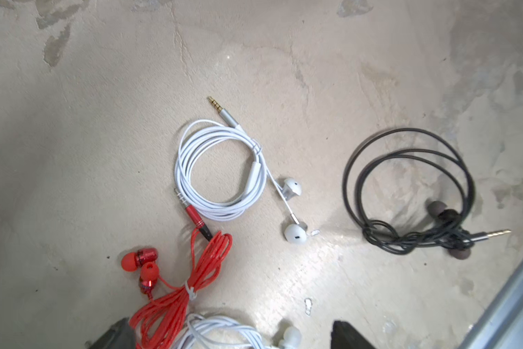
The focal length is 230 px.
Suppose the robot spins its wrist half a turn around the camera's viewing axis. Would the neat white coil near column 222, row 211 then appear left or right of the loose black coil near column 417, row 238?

right

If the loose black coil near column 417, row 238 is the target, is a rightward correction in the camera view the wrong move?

no

